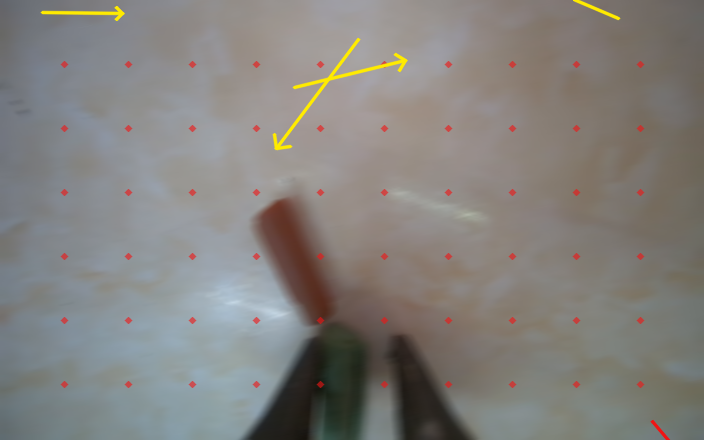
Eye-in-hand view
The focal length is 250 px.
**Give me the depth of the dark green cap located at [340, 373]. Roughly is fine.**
9 cm.

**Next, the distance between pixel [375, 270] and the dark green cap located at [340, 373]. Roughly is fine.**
4 cm.

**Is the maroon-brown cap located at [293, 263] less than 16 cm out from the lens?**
Yes.

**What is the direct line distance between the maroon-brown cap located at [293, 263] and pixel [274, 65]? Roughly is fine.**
6 cm.

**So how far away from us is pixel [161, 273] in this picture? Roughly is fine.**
10 cm.

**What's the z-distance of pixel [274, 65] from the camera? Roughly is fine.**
9 cm.

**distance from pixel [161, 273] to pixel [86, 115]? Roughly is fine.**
6 cm.

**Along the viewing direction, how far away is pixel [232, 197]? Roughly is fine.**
9 cm.

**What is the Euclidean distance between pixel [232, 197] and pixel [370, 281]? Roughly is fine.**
6 cm.

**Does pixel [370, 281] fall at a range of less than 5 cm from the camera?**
No.

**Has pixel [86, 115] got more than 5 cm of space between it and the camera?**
Yes.

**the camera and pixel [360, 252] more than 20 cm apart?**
No.

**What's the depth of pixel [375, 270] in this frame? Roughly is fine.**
9 cm.

